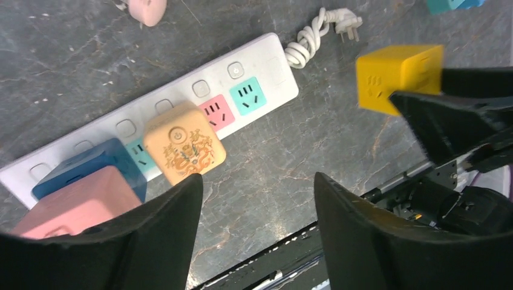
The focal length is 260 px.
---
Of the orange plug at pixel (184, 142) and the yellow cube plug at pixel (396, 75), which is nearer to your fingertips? orange plug
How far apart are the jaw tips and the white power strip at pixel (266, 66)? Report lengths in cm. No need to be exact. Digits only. 18
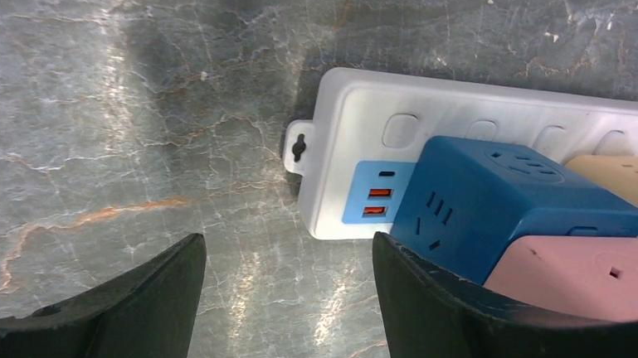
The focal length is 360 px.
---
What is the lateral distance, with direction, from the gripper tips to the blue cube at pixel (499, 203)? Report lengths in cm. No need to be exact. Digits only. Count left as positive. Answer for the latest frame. -7
